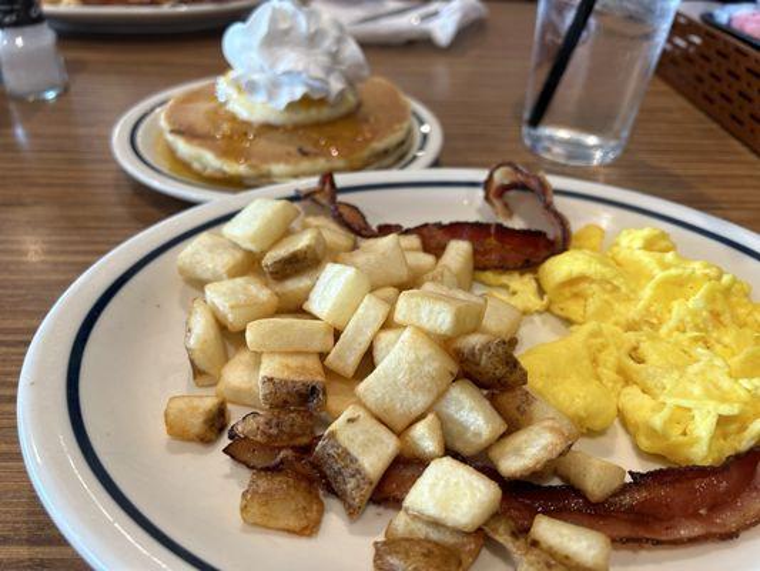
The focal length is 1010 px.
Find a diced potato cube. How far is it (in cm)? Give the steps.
Position in the image: (355, 456)
Edges: (348, 514), (362, 407)
Size in the image = sqrt((362 - 348)**2 + (514 - 407)**2) = 108 px
Real size ~ 3.1 cm
Distance = focal length * real size / size in the image = 1010 * 3.1 / 108 = 29.0 cm
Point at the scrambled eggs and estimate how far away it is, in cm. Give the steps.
Position in the image: (652, 347)
Edges: (552, 259), (757, 438)
Size in the image = sqrt((757 - 552)**2 + (438 - 259)**2) = 272 px
Real size ~ 9.2 cm
Distance = focal length * real size / size in the image = 1010 * 9.2 / 272 = 34.2 cm
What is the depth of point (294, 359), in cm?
31.2
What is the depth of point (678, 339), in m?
0.345
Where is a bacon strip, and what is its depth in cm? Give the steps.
Position in the image: (481, 234)
Edges: (301, 194), (569, 231)
Size in the image = sqrt((569 - 301)**2 + (231 - 194)**2) = 271 px
Real size ~ 10.1 cm
Distance = focal length * real size / size in the image = 1010 * 10.1 / 271 = 37.6 cm
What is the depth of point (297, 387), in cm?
30.4
